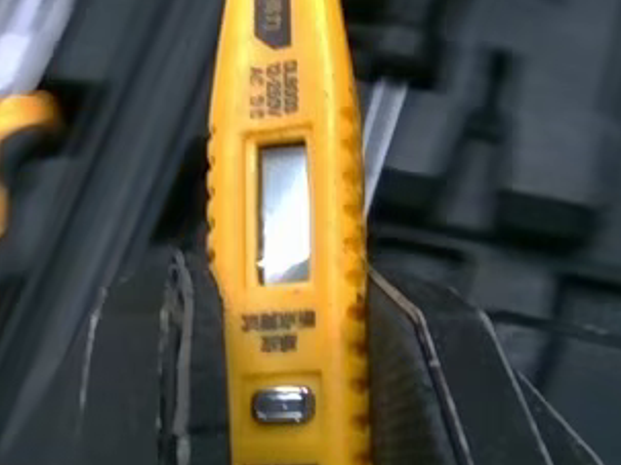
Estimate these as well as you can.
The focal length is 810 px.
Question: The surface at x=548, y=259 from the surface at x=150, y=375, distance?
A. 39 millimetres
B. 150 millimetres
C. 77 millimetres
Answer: B.

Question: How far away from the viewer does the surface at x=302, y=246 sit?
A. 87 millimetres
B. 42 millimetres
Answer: A.

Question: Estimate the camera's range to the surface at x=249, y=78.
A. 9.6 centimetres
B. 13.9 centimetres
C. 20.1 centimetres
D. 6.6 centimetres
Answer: A.

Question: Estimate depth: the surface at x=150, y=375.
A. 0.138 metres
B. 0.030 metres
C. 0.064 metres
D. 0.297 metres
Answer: C.

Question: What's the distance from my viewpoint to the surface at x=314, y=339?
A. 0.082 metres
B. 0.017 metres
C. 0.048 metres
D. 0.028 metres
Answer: A.

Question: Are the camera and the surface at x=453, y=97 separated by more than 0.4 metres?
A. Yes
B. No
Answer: B.

